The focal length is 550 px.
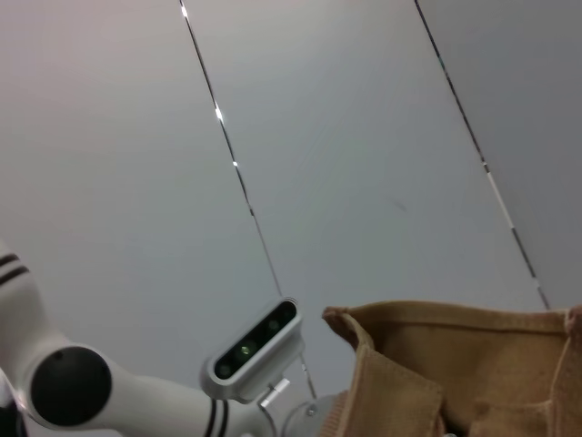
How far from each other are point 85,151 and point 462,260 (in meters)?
0.608

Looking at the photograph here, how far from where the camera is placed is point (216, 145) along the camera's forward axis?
85.7cm

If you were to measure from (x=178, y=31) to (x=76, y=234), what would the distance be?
1.172 feet

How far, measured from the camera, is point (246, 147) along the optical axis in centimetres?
86.7

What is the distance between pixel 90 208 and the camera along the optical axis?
0.797 m

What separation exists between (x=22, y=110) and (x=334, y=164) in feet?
1.549

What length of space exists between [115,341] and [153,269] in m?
0.110

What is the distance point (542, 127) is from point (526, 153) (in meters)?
0.052

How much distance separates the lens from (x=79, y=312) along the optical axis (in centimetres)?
76.1

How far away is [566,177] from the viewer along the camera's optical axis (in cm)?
80.8

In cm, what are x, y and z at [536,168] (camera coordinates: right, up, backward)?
(36.8, 7.8, -85.2)

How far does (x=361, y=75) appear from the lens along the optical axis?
936 millimetres

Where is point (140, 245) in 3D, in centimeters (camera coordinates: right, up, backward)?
(-22.6, -3.7, -79.9)

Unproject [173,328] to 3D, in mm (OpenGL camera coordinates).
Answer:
(-175, -153, -782)

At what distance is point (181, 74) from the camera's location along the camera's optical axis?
871mm

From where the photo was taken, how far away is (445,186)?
92.1 cm

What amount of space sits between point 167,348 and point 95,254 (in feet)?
0.550

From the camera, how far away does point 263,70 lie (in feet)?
2.955
